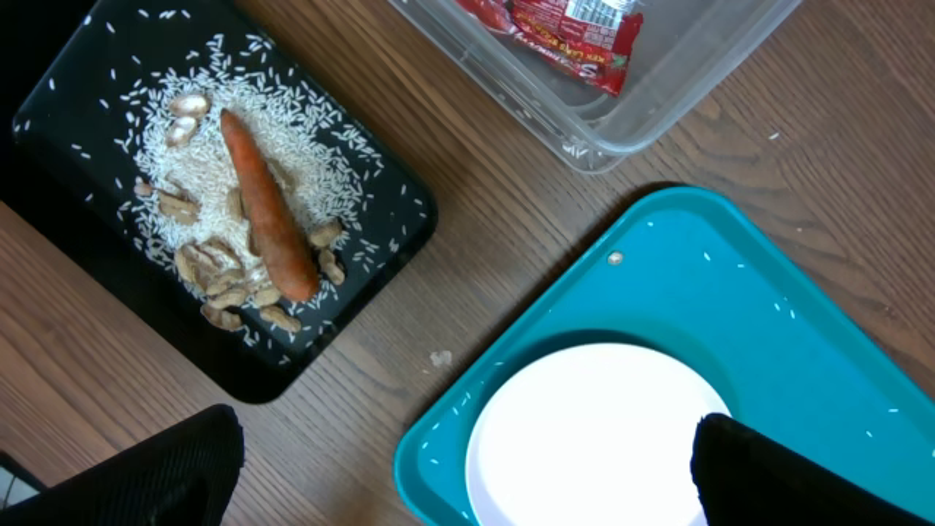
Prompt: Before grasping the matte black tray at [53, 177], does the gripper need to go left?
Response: yep

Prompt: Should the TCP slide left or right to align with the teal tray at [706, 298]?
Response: right

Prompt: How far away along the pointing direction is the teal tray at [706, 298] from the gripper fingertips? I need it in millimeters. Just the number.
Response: 205

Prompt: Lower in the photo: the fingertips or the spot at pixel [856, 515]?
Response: the spot at pixel [856, 515]

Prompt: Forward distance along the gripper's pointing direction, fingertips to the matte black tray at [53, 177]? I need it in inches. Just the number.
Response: 10

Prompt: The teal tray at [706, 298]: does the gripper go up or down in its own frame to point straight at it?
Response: down

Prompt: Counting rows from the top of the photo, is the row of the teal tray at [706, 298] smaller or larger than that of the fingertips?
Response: smaller

